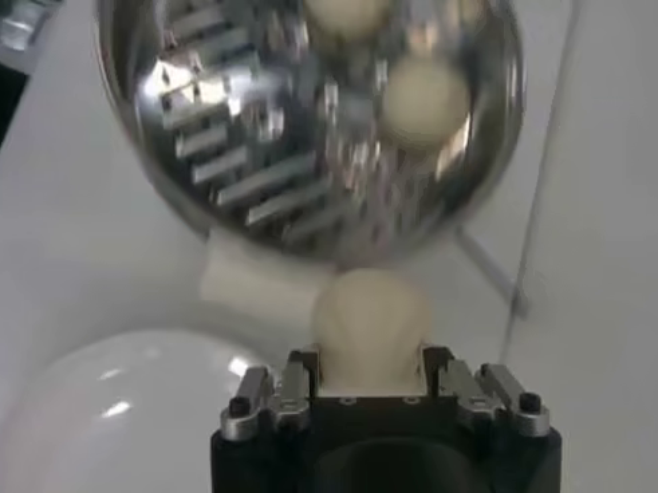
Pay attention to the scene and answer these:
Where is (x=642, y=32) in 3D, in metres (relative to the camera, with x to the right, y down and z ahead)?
(0.465, -0.317, 0.633)

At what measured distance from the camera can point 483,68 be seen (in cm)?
35.7

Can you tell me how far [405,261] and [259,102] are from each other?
0.256m

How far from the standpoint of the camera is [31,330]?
17.06 inches

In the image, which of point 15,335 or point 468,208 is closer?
point 468,208

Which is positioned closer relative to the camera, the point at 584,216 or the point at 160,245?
the point at 160,245

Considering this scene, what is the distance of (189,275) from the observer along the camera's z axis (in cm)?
46.9

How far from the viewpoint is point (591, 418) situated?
21.58 inches

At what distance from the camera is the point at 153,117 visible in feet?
1.106

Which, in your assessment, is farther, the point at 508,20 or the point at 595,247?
the point at 595,247

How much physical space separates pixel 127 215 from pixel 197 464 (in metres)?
0.264

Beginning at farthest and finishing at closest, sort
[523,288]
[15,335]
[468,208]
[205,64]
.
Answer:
[523,288] → [15,335] → [205,64] → [468,208]

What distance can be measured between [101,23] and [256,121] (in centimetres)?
12.2

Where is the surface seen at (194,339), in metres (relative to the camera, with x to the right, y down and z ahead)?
(-0.135, 0.094, 0.450)

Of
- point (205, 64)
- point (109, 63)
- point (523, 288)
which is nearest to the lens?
point (109, 63)

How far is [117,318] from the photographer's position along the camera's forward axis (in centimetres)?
45.0

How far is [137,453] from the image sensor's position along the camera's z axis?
1.435 feet

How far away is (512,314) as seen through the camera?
21.32 inches

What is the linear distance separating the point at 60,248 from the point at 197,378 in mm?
187

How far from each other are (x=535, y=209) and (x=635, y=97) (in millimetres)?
249

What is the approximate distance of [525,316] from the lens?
545 mm

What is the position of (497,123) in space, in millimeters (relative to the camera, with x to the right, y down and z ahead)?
(132, -95, 339)

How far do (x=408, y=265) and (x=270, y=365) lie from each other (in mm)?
194
